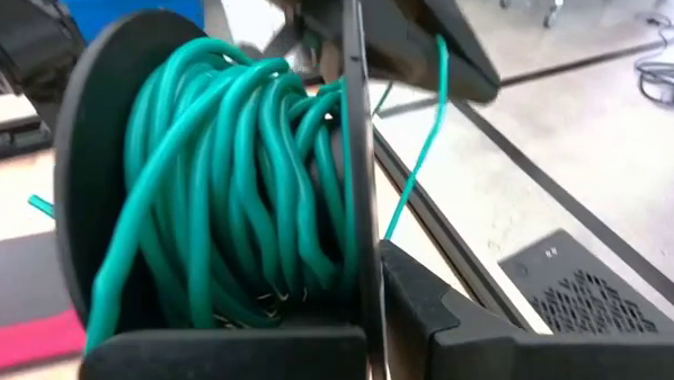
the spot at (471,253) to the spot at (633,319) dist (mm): 331
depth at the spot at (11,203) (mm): 427
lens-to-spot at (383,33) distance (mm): 149
